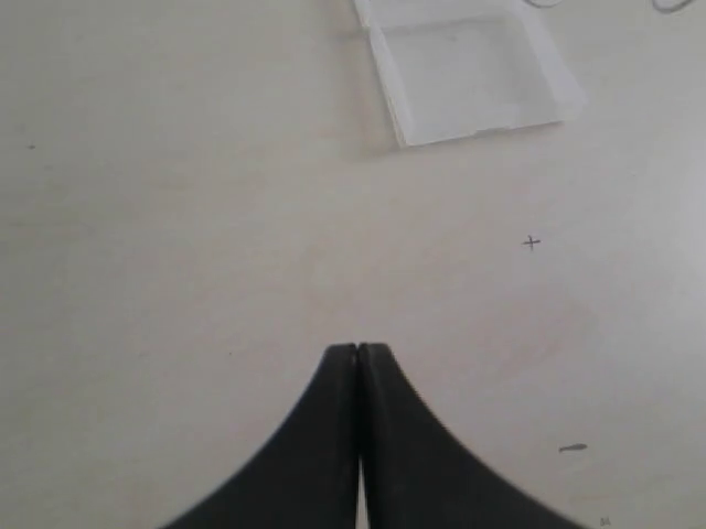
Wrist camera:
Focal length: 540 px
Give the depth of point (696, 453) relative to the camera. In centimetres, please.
26.0 centimeters
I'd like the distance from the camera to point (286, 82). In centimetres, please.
33.4 centimeters
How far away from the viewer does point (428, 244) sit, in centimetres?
29.5 centimeters
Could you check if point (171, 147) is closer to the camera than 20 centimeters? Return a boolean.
False
